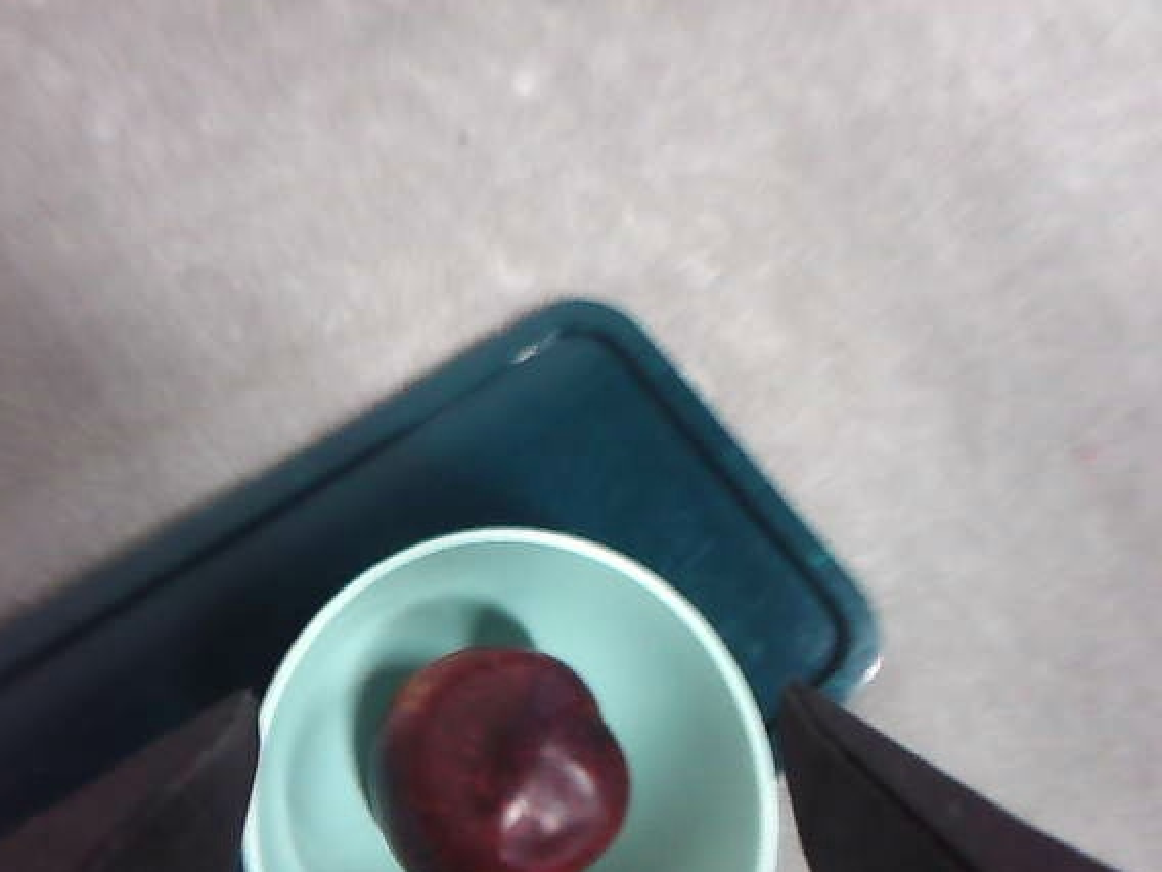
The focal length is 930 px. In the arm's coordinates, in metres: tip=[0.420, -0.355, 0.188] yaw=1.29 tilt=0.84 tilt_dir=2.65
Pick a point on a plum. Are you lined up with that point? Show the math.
Plum: pixel (502, 776)
Spot straight below the gripper: (430, 813)
Offset right in the image ≈ 0.015 m
Offset up in the image ≈ 0.007 m
Image right, in the arm's axes = (cos(yaw), sin(yaw)) = (cos(1.29), sin(1.29)) = (0.277, 0.961)
Image up, in the arm's axes = (-sin(yaw), cos(yaw)) = (-0.961, 0.277)
Move = offset right · image right + offset up · image up = 0.015 · (0.277, 0.961) + 0.007 · (-0.961, 0.277) = (-0.003, 0.016) m
Goal = tip + move = (0.420, -0.355) + (-0.003, 0.016) = (0.417, -0.339) m
Distance to move = √((-0.003)² + 0.016²) = 0.016 m
Lined up (within 0.02 m)? 0.016 < 0.02, so yes
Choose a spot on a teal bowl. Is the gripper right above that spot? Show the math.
Teal bowl: pixel (712, 819)
Spot straight below the gripper: (430, 813)
Offset right in the image ≈ 0.071 m
Offset up in the image ≈ 0.002 m
Image right, in the arm's axes = (cos(yaw), sin(yaw)) = (cos(1.29), sin(1.29)) = (0.277, 0.961)
Image up, in the arm's axes = (-sin(yaw), cos(yaw)) = (-0.961, 0.277)
Move = offset right · image right + offset up · image up = 0.071 · (0.277, 0.961) + 0.002 · (-0.961, 0.277) = (0.018, 0.069) m
Goal = tip + move = (0.420, -0.355) + (0.018, 0.069) = (0.438, -0.286) m
Distance to move = √(0.018² + 0.069²) = 0.071 m
Lined up (within 0.02 m)? 0.071 ≥ 0.02, so no
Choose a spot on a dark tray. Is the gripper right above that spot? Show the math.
Dark tray: pixel (631, 451)
Spot straight below the gripper: (430, 813)
Offset right in the image ≈ 0.068 m
Offset up in the image ≈ 0.122 m
Image right, in the arm's axes = (cos(yaw), sin(yaw)) = (cos(1.29), sin(1.29)) = (0.277, 0.961)
Image up, in the arm's axes = (-sin(yaw), cos(yaw)) = (-0.961, 0.277)
Move = offset right · image right + offset up · image up = 0.068 · (0.277, 0.961) + 0.122 · (-0.961, 0.277) = (-0.098, 0.099) m
Goal = tip + move = (0.420, -0.355) + (-0.098, 0.099) = (0.322, -0.256) m
Distance to move = √((-0.098)² + 0.099²) = 0.139 m
Lined up (within 0.02 m)? 0.139 ≥ 0.02, so no
